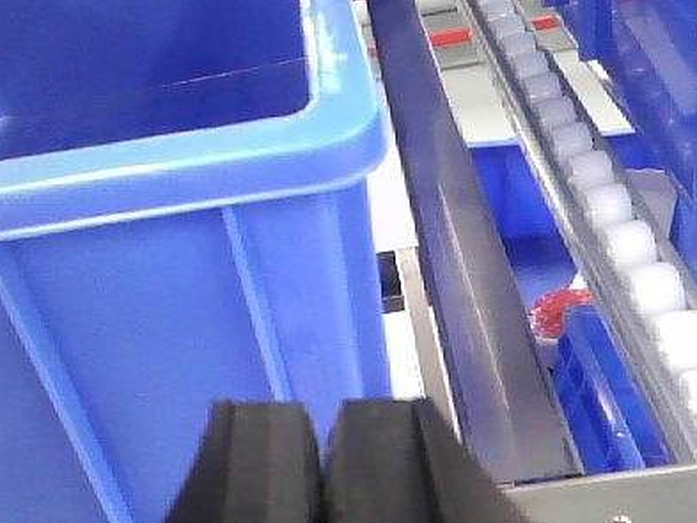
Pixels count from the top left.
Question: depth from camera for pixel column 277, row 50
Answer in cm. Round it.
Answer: 67 centimeters

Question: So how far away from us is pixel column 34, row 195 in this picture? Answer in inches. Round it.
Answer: 9 inches

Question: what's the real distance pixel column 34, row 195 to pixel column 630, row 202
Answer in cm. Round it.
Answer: 35 centimeters

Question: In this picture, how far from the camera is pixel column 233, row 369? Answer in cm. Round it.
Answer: 27 centimeters

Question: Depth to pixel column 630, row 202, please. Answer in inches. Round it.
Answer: 19 inches

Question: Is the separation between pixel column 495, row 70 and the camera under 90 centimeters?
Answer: Yep

